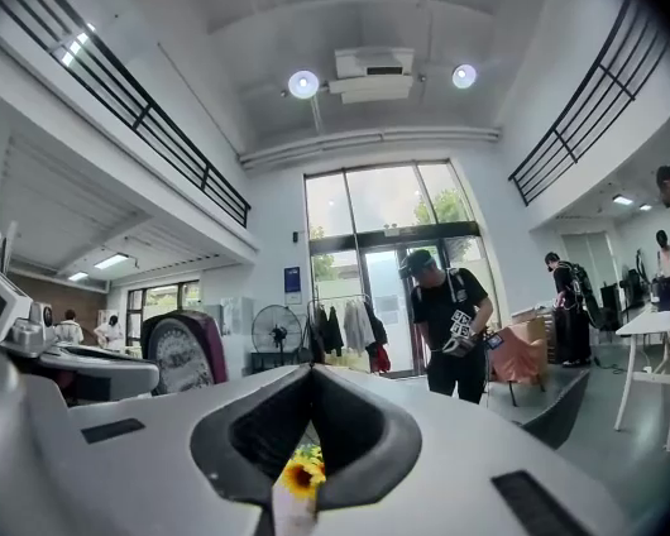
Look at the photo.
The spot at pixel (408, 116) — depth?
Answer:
3.82 meters.
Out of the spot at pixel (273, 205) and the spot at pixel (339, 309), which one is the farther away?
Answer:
The spot at pixel (273, 205).
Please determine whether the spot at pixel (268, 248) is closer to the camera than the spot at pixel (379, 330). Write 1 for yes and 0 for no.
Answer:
0
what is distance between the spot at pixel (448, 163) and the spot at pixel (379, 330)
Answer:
4.16 meters.
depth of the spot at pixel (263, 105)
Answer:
3.30 meters.
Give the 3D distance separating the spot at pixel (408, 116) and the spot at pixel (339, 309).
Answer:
4.69 meters.
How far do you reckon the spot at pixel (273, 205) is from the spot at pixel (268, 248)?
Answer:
0.98 meters.
